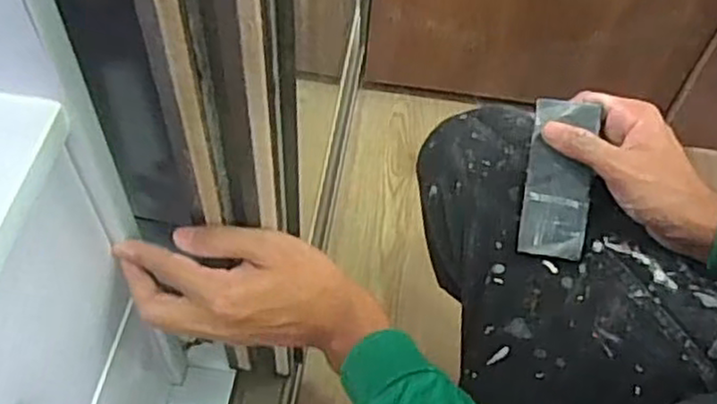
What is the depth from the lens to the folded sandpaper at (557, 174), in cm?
53.0
